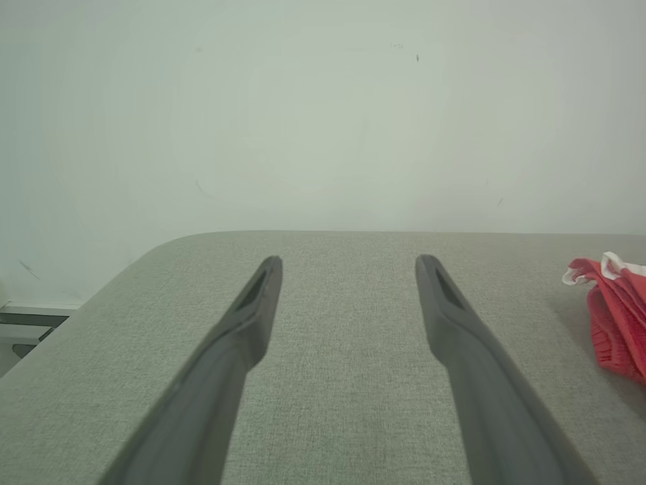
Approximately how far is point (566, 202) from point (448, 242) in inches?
14.21

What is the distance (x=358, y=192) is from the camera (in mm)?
641

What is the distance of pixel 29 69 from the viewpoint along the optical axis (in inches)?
24.02

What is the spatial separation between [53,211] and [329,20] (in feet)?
2.244

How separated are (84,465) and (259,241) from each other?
32.2 cm

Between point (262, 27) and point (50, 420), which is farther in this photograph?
point (262, 27)

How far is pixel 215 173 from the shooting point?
2.139 feet

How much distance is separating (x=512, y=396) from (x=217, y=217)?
684 millimetres

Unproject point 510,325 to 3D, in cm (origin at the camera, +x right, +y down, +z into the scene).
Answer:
(16.9, 7.4, 27.8)

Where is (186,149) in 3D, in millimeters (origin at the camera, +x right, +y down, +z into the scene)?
(-257, -177, 639)

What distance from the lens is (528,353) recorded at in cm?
24.9

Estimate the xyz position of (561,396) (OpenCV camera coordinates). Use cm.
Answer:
(17.3, 11.1, 21.5)

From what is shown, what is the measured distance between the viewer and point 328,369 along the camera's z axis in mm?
253

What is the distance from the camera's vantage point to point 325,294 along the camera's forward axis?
33.9 centimetres

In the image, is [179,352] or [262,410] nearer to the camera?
[262,410]

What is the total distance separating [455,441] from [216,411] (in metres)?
0.192

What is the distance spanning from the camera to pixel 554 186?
0.599m

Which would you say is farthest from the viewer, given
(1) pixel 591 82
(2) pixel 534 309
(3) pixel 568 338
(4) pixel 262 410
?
(1) pixel 591 82

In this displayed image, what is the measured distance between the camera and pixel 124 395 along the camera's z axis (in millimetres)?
249

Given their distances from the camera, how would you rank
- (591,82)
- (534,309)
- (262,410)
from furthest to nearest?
(591,82)
(534,309)
(262,410)

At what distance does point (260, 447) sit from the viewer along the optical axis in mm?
205

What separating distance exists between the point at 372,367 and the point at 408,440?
0.061 meters

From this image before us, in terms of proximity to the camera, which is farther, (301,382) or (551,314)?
(551,314)
